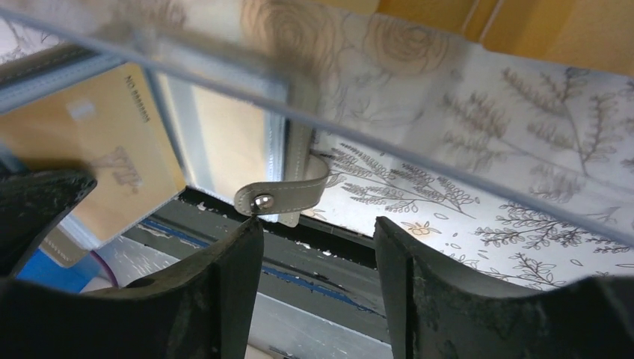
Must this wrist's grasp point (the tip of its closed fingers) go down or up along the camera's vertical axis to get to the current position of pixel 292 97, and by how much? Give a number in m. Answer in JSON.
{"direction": "up", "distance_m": 0.054}

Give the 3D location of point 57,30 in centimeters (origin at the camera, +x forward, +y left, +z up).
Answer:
(16.0, 13.2, 7.7)

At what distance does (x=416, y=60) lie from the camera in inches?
4.17

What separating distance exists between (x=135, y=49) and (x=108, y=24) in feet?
0.046

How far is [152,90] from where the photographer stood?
0.149 meters

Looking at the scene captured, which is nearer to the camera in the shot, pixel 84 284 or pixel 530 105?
pixel 530 105

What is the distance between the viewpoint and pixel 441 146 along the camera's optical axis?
12.6 cm

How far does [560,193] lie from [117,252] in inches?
18.88

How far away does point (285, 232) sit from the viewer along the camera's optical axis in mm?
223

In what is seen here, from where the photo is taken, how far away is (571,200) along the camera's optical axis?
0.121 metres

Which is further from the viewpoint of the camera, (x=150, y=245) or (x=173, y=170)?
(x=150, y=245)

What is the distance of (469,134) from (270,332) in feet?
1.306

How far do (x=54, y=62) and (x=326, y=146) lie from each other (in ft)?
0.352

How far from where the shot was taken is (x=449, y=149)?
0.126m

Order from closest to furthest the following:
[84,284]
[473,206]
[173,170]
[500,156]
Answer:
[500,156] → [473,206] → [173,170] → [84,284]

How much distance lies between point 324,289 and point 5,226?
7.91 inches

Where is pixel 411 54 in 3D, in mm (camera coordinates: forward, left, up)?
(105, -30, 42)

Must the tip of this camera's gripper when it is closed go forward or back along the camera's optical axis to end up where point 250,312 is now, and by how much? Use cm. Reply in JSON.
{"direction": "back", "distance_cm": 2.3}

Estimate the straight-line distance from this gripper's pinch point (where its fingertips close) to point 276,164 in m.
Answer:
0.039

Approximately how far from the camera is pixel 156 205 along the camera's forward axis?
185 millimetres

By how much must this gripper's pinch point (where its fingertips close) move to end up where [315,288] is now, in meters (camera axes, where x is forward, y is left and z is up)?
(0.116, 0.003, -0.068)

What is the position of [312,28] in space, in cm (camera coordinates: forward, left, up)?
(11.1, 0.2, 5.3)

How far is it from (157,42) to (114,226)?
96 millimetres

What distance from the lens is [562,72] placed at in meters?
0.092

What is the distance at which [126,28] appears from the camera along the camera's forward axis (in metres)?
0.142

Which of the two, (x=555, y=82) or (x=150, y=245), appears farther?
(x=150, y=245)

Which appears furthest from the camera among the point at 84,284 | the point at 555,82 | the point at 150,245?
the point at 84,284
